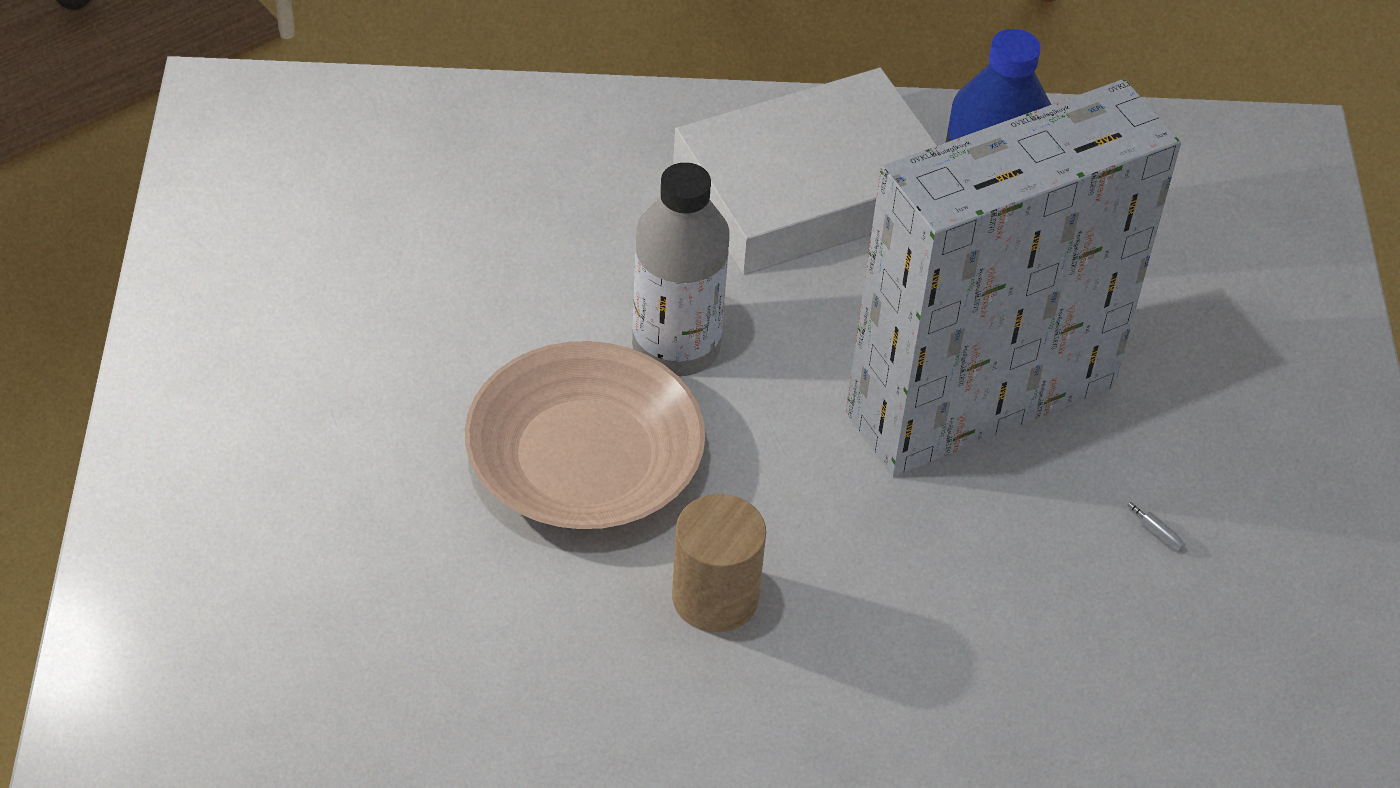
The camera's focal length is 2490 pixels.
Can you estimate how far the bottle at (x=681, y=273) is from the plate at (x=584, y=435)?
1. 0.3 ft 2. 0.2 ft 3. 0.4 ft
3.
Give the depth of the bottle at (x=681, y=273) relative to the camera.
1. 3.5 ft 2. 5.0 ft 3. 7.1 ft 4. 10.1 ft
2.
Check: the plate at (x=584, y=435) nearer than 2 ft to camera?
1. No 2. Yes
1.
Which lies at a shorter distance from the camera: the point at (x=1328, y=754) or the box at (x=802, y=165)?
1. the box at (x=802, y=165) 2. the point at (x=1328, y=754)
2.
